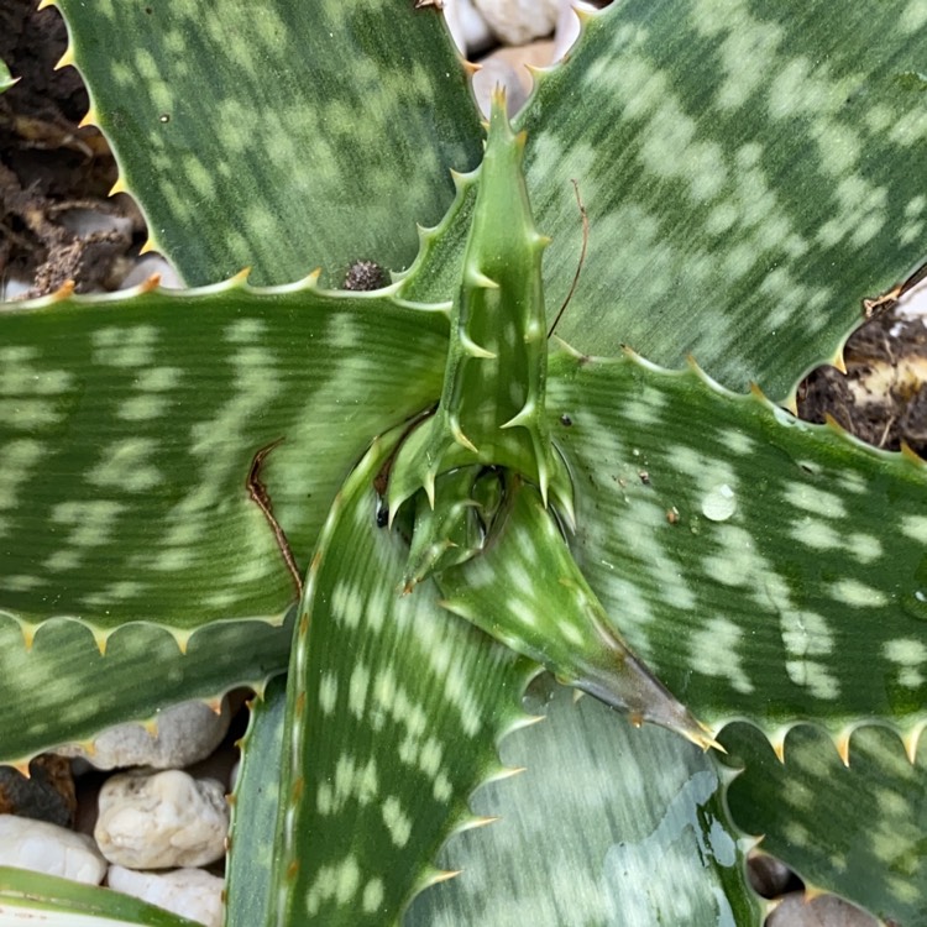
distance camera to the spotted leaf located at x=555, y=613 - 28.6 cm
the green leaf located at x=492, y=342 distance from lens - 25.9 cm
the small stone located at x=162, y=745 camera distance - 39.9 cm
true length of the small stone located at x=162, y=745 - 4.6 cm
